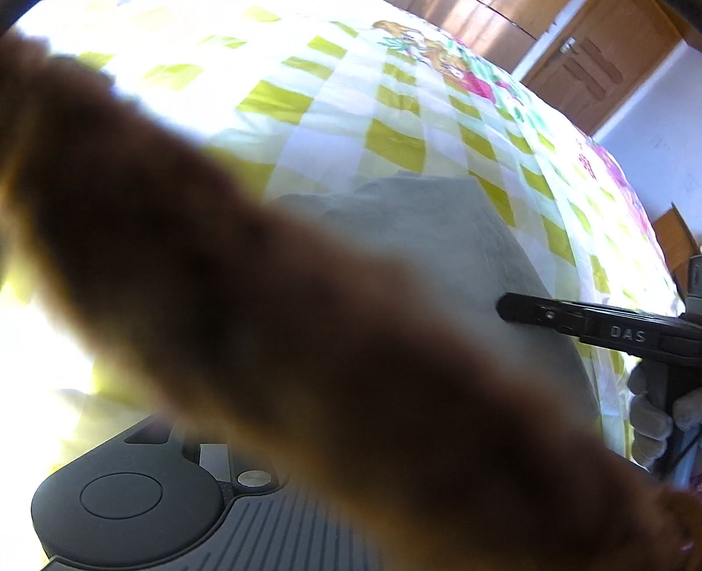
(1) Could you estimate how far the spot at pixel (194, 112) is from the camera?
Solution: 0.202 m.
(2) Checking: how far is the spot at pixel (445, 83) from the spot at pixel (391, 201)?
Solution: 0.441 m.
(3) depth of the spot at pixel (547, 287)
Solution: 0.266 m.
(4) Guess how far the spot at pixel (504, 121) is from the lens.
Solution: 0.466 m.
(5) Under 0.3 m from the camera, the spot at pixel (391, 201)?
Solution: Yes.
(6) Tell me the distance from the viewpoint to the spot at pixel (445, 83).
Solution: 0.454 m.
